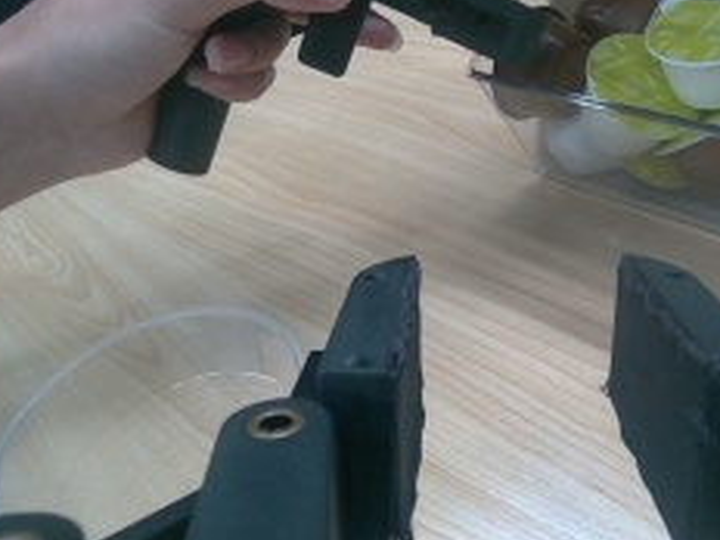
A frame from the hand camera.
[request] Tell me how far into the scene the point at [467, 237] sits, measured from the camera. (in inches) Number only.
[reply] 13.2
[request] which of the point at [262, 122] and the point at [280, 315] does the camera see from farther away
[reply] point at [262, 122]
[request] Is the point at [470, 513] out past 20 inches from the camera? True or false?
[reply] False.
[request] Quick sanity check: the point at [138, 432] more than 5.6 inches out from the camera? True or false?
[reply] True.
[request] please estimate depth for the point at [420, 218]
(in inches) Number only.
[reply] 14.2
